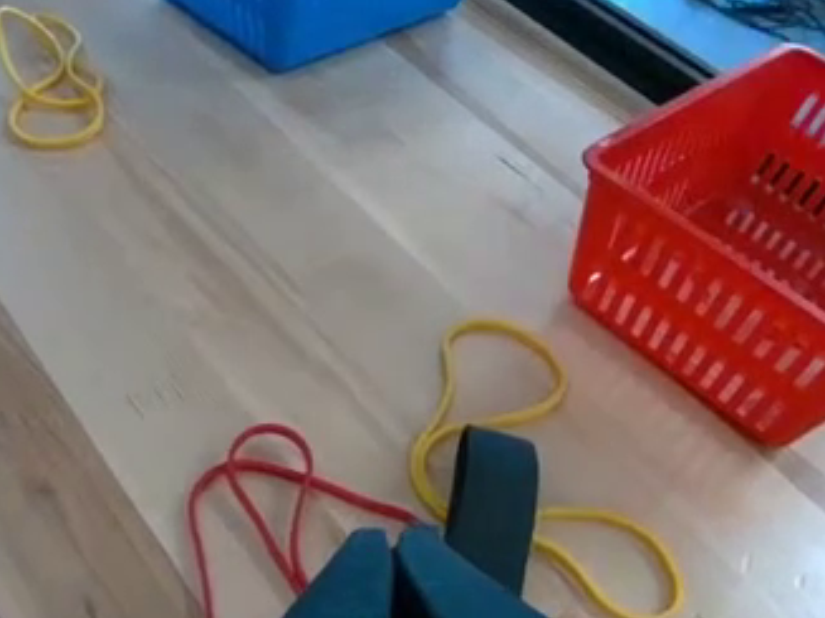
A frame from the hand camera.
In the tool frame, the red basket at pixel (813, 228) is offset from the fingertips by 19 centimetres to the right, 1 centimetre up and 25 centimetres forward.
For the arm to point straight at the blue basket at pixel (291, 13), its up/down shift in the gripper's own frame is 9 centimetres up.
Along the gripper's pointing direction, the blue basket at pixel (291, 13) lies ahead of the fingertips by 27 centimetres.
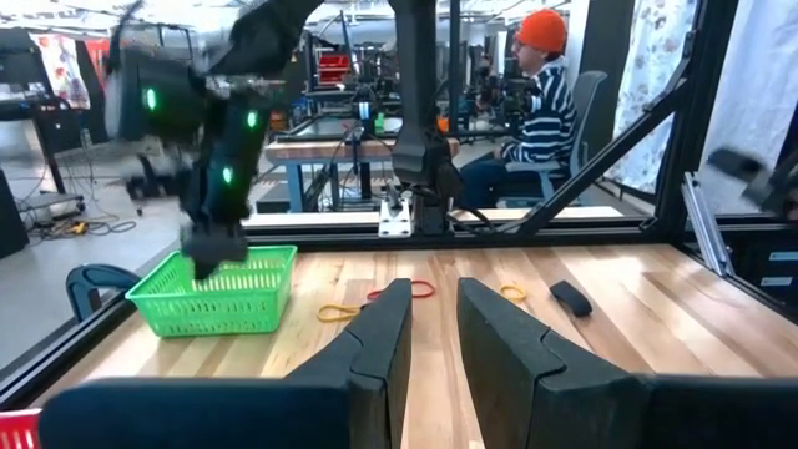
In the tool frame, the green basket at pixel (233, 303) is offset from the fingertips by 18 centimetres to the left, 15 centimetres down and 26 centimetres forward.
